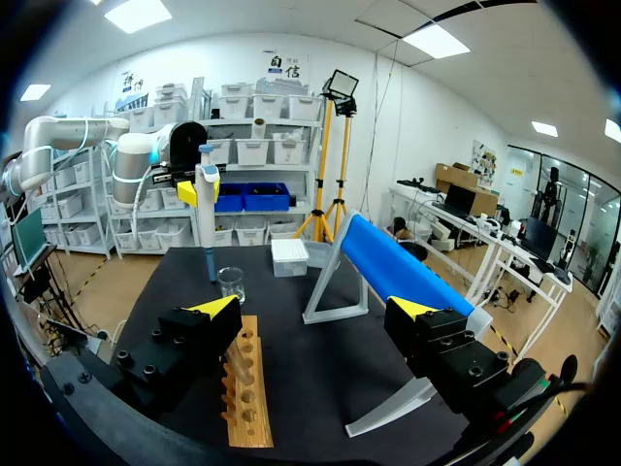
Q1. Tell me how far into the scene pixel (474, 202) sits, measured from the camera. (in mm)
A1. 2228 mm

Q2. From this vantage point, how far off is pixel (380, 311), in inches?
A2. 19 in

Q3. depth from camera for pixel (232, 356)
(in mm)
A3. 189 mm

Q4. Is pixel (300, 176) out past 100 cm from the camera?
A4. yes

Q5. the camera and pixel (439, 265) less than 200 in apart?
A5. yes

